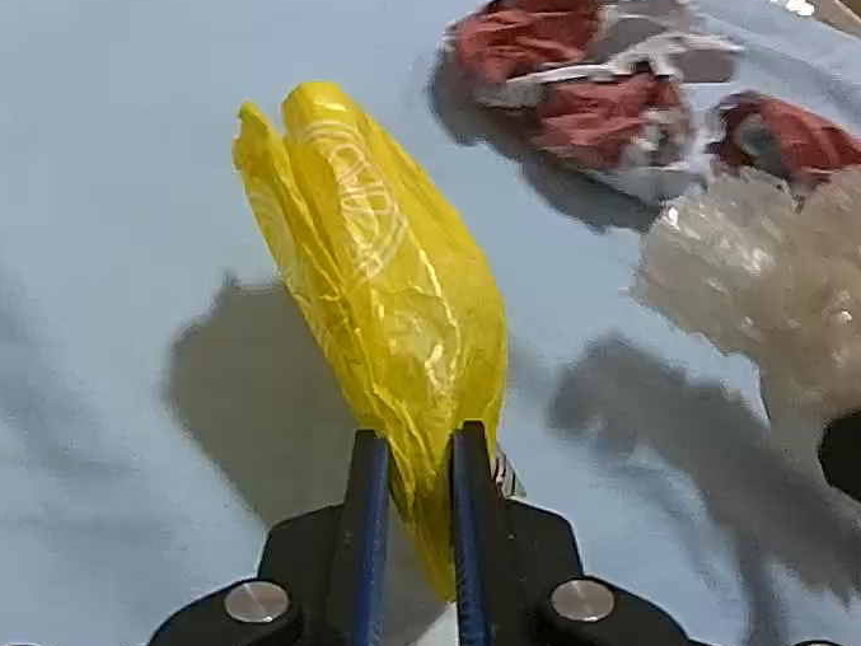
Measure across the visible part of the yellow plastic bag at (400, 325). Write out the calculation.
Real span ~ 3.4 cm
Edges: (326, 362), (495, 280)
Span in pixels = sqrt((495 - 326)**2 + (362 - 280)**2) = 188 px
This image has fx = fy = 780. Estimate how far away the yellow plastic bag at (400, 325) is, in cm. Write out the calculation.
Depth = focal length * real span / span in pixels = 780 * 3.4 / 188 = 14.1 cm
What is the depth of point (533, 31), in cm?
23.0
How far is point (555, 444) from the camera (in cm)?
18.0
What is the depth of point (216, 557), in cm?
14.1
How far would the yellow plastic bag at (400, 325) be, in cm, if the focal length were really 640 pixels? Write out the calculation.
Depth = focal length * real span / span in pixels = 640 * 3.4 / 188 = 11.6 cm
